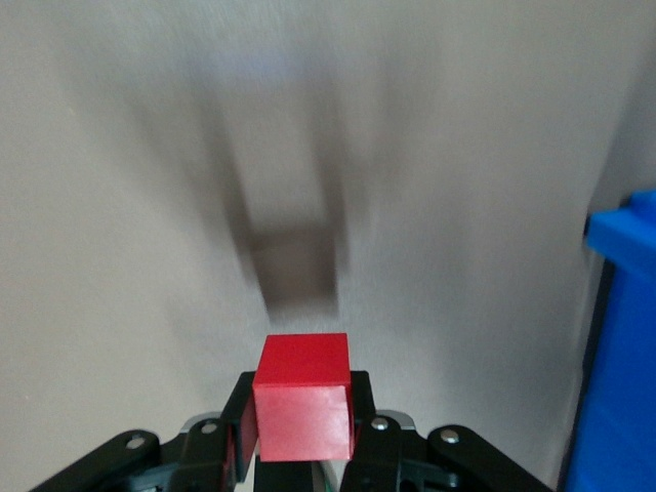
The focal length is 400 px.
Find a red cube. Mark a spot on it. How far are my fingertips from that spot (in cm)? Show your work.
Where the fingertips would meet: at (304, 392), depth ≈ 16.4 cm
Red cube: at (304, 398), depth ≈ 13.9 cm
Forward = object depth - fingertip depth = 13.9 - 16.4 = -2.5 cm
Right of the fingertips ≈ 0.2 cm
Down from the fingertips ≈ -0.7 cm
Straight-line distance = √(forward² + right² + down²) = √((-2.5)² + 0.2² + (-0.7)²) = 2.6 cm
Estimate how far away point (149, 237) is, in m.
0.18
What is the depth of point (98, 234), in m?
0.17
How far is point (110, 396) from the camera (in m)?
0.21
